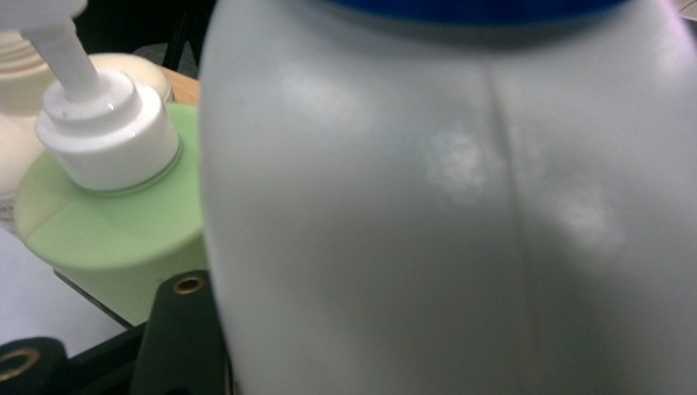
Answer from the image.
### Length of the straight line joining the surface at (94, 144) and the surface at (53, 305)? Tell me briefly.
Measured point to point, the surface at (94, 144) and the surface at (53, 305) are 25.6 centimetres apart.

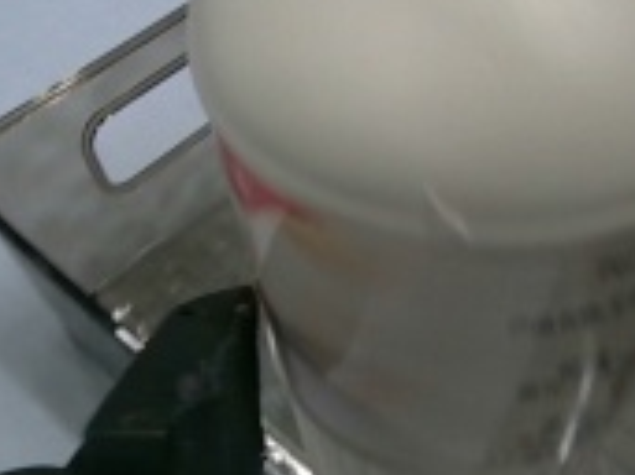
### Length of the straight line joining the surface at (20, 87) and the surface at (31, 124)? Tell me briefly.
Measured point to point, the surface at (20, 87) and the surface at (31, 124) are 13.4 centimetres apart.

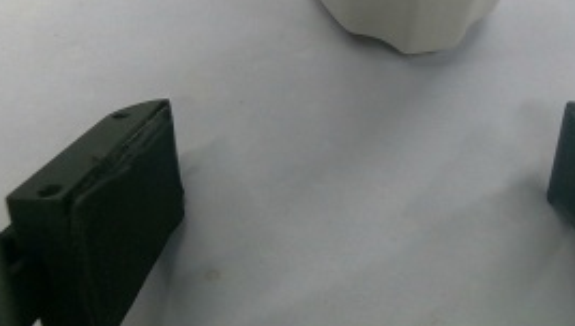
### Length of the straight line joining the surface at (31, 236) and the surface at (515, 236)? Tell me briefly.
Measured point to point, the surface at (31, 236) and the surface at (515, 236) are 8.8 centimetres apart.

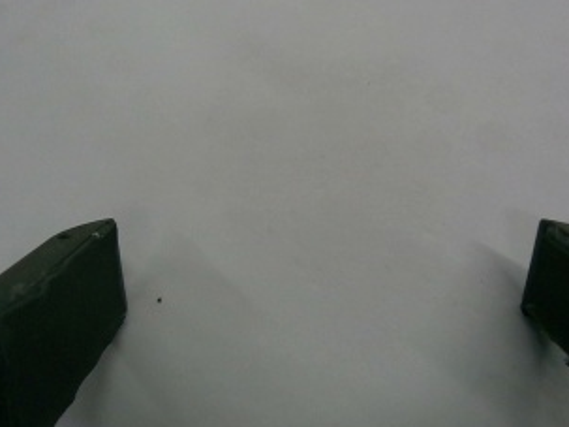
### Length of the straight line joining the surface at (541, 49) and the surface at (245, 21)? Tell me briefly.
Measured point to point, the surface at (541, 49) and the surface at (245, 21) are 9.7 centimetres apart.

